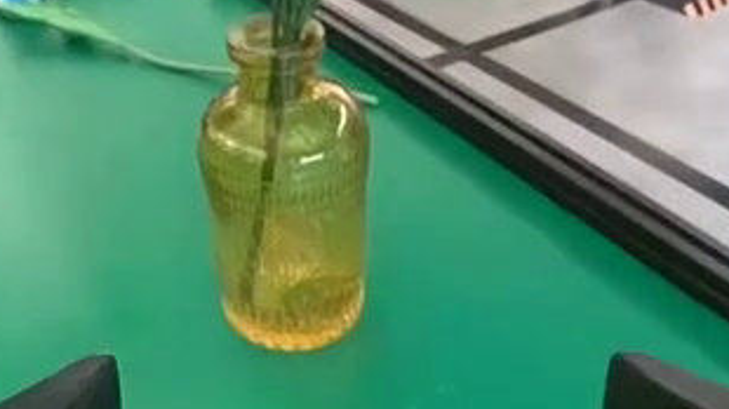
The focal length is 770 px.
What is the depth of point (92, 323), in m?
0.345
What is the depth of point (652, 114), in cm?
181.5
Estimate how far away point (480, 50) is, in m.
2.108
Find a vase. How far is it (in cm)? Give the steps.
Position in the image: (285, 205)
Edges: (205, 183), (365, 183)
Size in the image = 365 - 205 = 160 px
Physical size: about 5.7 cm
Depth = focal length * physical size / size in the image = 770 * 5.7 / 160 = 27.4 cm
